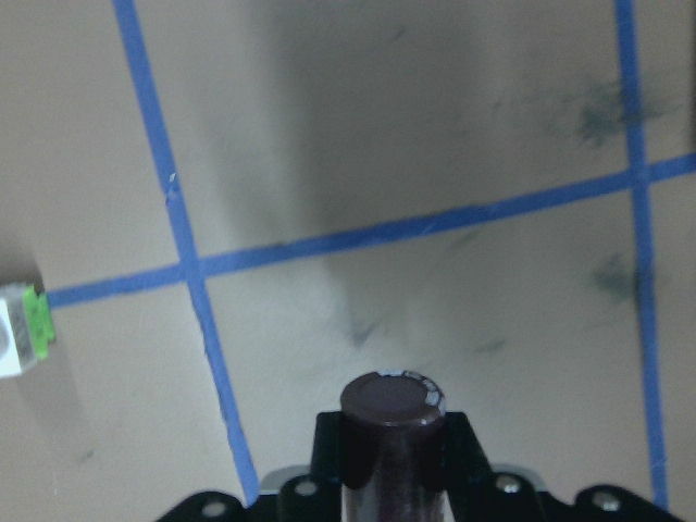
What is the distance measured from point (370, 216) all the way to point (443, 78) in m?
0.078

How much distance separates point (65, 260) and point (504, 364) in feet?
0.795

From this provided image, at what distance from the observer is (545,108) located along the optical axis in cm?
25.5

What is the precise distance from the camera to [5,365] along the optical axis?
22.9 centimetres

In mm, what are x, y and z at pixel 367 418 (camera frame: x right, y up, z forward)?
(4, -44, 139)

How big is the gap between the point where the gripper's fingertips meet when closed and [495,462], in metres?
0.167

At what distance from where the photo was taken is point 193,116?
0.248 meters

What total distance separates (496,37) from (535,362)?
0.175 metres

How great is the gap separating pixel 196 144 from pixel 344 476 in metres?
0.176

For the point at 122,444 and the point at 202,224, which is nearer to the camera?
the point at 202,224

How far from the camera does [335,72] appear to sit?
247 millimetres

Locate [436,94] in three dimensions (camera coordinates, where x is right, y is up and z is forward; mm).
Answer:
(42, 83, 252)

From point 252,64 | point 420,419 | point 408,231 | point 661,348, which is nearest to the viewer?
point 420,419

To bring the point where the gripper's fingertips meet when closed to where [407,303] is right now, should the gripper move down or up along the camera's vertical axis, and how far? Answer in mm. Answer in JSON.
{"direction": "up", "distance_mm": 35}

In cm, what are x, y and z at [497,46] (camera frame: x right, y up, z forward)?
(7.1, 10.6, 24.8)

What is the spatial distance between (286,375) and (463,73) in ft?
0.604

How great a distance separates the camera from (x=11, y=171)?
24.8 centimetres

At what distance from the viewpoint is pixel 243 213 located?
259 millimetres

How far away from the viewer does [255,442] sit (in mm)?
286

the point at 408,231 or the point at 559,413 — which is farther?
the point at 559,413

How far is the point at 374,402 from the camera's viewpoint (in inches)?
5.72

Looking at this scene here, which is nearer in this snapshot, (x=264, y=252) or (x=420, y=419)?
(x=420, y=419)

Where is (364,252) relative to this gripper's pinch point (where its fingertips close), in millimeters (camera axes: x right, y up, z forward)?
(-5, 62, 106)

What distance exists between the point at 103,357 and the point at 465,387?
20.0 cm

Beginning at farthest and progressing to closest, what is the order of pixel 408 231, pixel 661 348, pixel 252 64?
pixel 661 348 > pixel 408 231 > pixel 252 64

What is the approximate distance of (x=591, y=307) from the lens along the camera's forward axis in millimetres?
280

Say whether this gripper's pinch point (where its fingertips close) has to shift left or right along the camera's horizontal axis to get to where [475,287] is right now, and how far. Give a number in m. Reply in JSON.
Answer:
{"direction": "right", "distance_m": 0.055}
